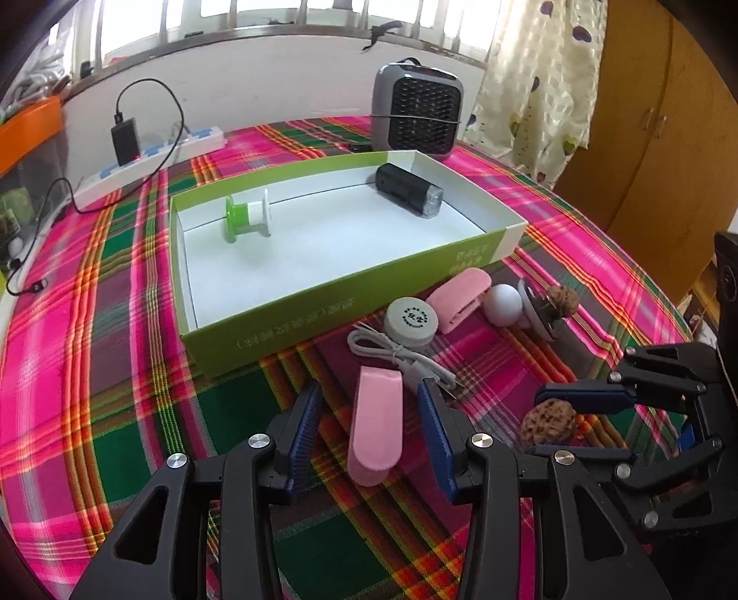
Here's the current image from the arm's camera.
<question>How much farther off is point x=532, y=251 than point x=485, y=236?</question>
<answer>~2.7 inches</answer>
